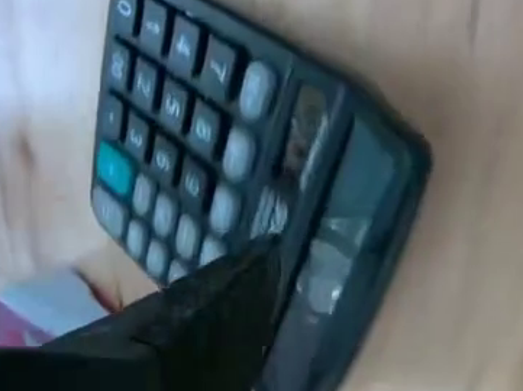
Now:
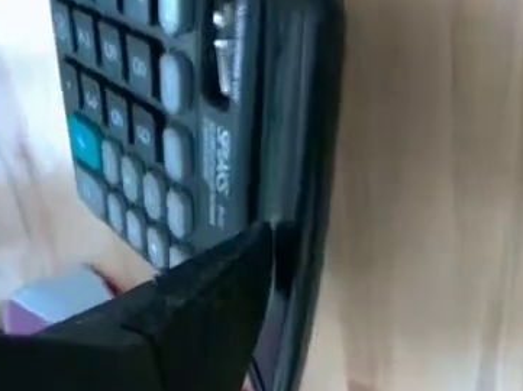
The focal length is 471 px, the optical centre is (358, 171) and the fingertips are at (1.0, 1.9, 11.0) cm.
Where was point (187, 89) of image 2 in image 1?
[252, 163]
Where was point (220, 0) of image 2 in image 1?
[304, 103]
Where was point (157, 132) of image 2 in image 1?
[208, 187]
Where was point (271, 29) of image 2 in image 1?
[353, 143]
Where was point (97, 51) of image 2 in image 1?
[156, 100]
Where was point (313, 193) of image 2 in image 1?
[369, 278]
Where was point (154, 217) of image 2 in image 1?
[182, 253]
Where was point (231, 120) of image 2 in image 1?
[293, 200]
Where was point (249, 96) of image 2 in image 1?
[317, 188]
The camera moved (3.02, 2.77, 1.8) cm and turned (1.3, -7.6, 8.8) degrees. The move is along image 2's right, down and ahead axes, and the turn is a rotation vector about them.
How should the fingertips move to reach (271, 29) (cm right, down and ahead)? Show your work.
In image 1: (353, 143)
Lens distortion: small
Without the rotation = (353, 143) rotated by (-1.3, 7.6, -8.8) degrees = (412, 150)
Shift in x = 412 - 271 = 141 px
Pixels from centre = 412 - 358 = 54 px
Depth = (focal length * move right - pixels from centre * move ahead) / shift = (471 * 3.02 - 54 * 1.8) / 141 = (1422.42 - 97.2) / 141 = 1325.22 / 141 = 9.4 cm
Right of the camera = (x - centre x) * depth / focal length = (271 - 358) * 9.4 / 471 = -1.7 cm
Down from the camera = (y - centre y) * depth / focal length = (29 - 171) * 9.4 / 471 = -2.8 cm
Offset = (right, down, depth) - fingertips = (-1.7, -2.8, 9.4) - (1.0, 1.9, 11.0) = (-2.7, -4.7, -1.6) cm
Between the fingers? no
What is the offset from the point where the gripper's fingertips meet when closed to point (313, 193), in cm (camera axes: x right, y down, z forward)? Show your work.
In image 1: (369, 278)
Lens distortion: small
Without the rotation = (369, 278) rotated by (-1.3, 7.6, -8.8) degrees = (450, 283)
Shift in x = 450 - 313 = 137 px
Pixels from centre = 450 - 358 = 92 px
Depth = (focal length * move right - pixels from centre * move ahead) / shift = (471 * 3.02 - 92 * 1.8) / 137 = (1422.42 - 165.6) / 137 = 1256.82 / 137 = 9.2 cm
Right of the camera = (x - centre x) * depth / focal length = (313 - 358) * 9.2 / 471 = -0.9 cm
Down from the camera = (y - centre y) * depth / focal length = (193 - 171) * 9.2 / 471 = 0.4 cm
Offset = (right, down, depth) - fingertips = (-0.9, 0.4, 9.2) - (1.0, 1.9, 11.0) = (-1.9, -1.5, -1.8) cm
Between the fingers? no
